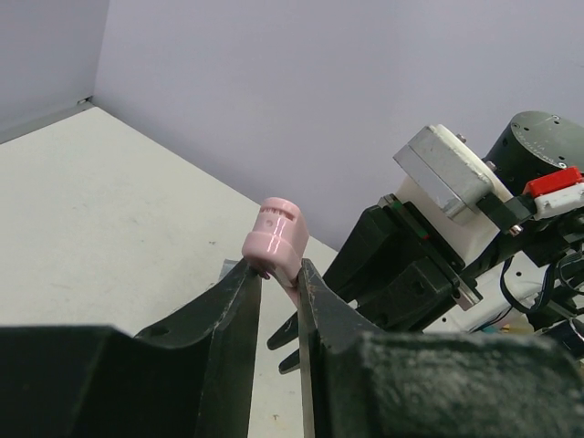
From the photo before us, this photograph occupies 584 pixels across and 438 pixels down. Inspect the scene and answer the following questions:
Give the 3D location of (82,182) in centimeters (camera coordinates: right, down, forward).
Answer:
(-35.8, -7.1, 61.4)

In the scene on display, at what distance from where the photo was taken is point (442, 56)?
614mm

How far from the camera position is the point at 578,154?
0.628 feet

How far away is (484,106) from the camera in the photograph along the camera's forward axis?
0.64 m

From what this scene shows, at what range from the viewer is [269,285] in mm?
108

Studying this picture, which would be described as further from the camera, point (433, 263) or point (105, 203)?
point (105, 203)

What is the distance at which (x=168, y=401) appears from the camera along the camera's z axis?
32 mm

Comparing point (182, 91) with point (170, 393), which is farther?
point (182, 91)

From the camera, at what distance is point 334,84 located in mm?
679

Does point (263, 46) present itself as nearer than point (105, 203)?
No

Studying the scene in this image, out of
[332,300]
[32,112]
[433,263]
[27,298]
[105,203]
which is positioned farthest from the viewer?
[32,112]

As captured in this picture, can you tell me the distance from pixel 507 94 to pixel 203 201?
1.957 feet

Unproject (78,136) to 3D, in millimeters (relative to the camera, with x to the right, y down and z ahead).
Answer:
(-409, -167, 685)

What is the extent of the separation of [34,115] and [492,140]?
0.87 meters

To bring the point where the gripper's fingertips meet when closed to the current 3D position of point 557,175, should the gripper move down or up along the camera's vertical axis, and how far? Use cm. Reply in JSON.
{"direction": "up", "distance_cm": 3.7}

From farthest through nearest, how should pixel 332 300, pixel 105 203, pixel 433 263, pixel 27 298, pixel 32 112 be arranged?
pixel 32 112
pixel 105 203
pixel 27 298
pixel 433 263
pixel 332 300

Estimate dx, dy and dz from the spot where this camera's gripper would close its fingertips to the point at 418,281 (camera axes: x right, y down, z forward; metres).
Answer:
(0.073, 0.014, 0.041)

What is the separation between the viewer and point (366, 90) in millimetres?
671

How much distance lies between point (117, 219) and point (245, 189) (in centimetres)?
31.6

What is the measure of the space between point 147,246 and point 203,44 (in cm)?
40.7

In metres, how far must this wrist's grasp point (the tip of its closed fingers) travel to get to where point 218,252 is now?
0.52

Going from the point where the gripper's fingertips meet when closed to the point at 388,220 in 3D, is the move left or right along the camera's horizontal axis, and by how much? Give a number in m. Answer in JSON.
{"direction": "right", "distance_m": 0.062}

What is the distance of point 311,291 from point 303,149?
26.84 inches

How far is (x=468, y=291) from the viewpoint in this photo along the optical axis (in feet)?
0.63

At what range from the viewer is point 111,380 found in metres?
0.03

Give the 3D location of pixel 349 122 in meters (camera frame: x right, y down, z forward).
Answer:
(0.118, -0.198, 0.710)

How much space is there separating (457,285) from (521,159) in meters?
0.08
